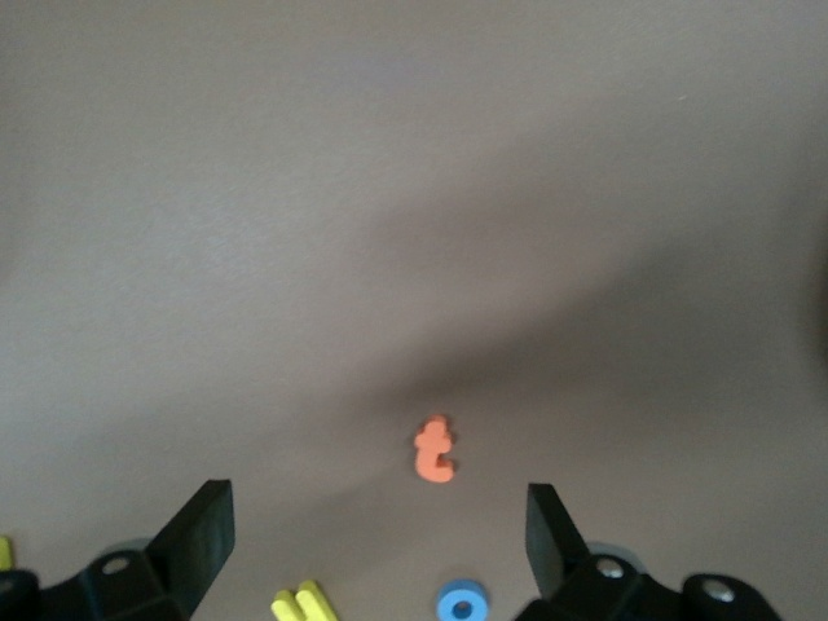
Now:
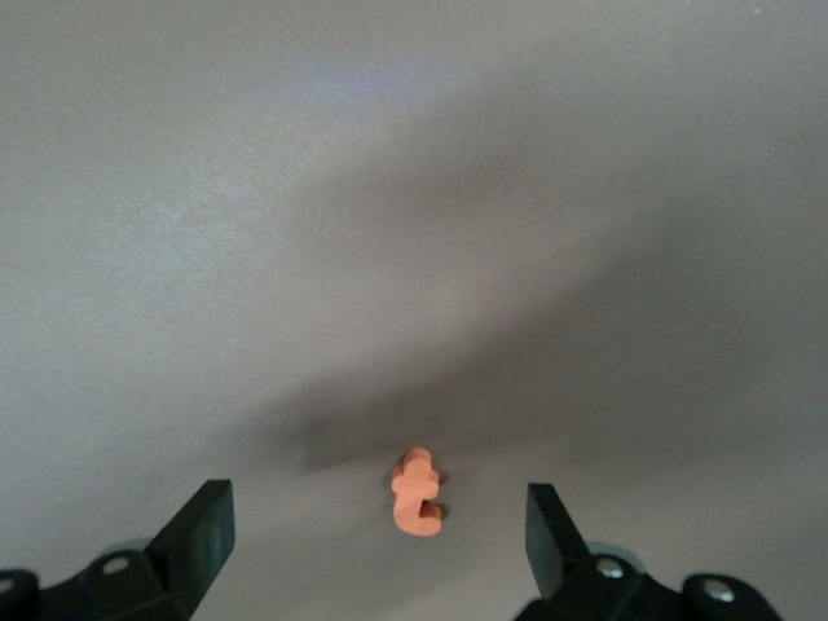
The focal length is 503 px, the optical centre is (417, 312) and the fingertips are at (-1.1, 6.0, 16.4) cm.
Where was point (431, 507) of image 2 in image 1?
[446, 460]
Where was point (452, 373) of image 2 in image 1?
[466, 357]
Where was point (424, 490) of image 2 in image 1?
[441, 447]
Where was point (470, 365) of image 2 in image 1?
[481, 352]
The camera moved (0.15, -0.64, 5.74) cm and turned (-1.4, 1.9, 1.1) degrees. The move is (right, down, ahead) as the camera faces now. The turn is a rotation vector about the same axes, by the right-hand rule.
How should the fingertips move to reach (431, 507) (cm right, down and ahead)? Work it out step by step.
In image 1: (446, 460)
Lens distortion: small
With the camera's turn undone = (446, 460) rotated by (1.4, -1.9, -1.1) degrees = (432, 446)
Disparity in y = 446 - 507 = -61 px
Pixels from centre = 446 - 312 = 134 px
Depth = (focal length × move down - pixels from centre × move ahead) / disparity = (503 × (-0.64) - 134 × 5.74) / (-61) = (-321.92 - 769.16) / (-61) = -1091.08 / (-61) = 17.9 cm
Right of the camera = (x - centre x) × depth / focal length = (431 - 417) × 17.9 / 503 = 0.5 cm
Down from the camera = (y - centre y) × depth / focal length = (507 - 312) × 17.9 / 503 = 6.9 cm
From the fingertips = (right, down, depth) - fingertips = (0.5, 6.9, 17.9) - (-1.1, 6.0, 16.4) = (1.6, 0.9, 1.5) cm
Between the fingers? maybe
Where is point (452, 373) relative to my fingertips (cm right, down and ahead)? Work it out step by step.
In image 1: (466, 357)
Lens distortion: small
With the camera's turn undone = (466, 357) rotated by (1.4, -1.9, -1.1) degrees = (450, 344)
Disparity in y = 344 - 373 = -29 px
Pixels from centre = 344 - 312 = 32 px
Depth = (focal length × move down - pixels from centre × move ahead) / disparity = (503 × (-0.64) - 32 × 5.74) / (-29) = (-321.92 - 183.68) / (-29) = -505.6 / (-29) = 17.4 cm
Right of the camera = (x - centre x) × depth / focal length = (452 - 417) × 17.4 / 503 = 1.2 cm
Down from the camera = (y - centre y) × depth / focal length = (373 - 312) × 17.4 / 503 = 2.1 cm
From the fingertips = (right, down, depth) - fingertips = (1.2, 2.1, 17.4) - (-1.1, 6.0, 16.4) = (2.3, -3.9, 1.0) cm
Between the fingers? no
